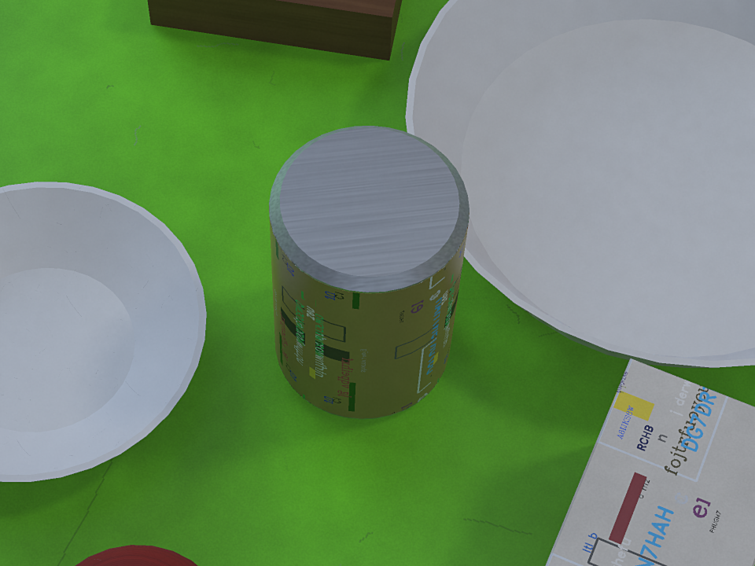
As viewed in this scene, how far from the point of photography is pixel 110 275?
69.0cm

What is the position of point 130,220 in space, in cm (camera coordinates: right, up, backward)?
(-10.6, 2.7, -68.7)

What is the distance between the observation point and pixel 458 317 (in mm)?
692

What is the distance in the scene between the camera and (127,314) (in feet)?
2.240

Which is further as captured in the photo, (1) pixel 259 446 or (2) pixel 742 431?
(1) pixel 259 446

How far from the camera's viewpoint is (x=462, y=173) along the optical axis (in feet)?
2.383

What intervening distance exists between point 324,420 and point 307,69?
0.185 m

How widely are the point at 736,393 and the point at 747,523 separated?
0.389 ft

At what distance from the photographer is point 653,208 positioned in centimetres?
72.0

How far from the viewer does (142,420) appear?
0.638 meters

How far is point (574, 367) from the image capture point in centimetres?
68.1

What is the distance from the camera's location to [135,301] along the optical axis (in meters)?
0.683

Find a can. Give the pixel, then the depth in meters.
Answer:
(366, 269), 0.574 meters

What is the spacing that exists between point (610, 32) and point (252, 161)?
0.186 m

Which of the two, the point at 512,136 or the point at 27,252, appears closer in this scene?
the point at 27,252

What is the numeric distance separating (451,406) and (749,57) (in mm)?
237

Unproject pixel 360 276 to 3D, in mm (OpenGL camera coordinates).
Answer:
(-6, 2, -572)

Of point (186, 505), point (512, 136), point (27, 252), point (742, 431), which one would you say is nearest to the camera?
point (742, 431)
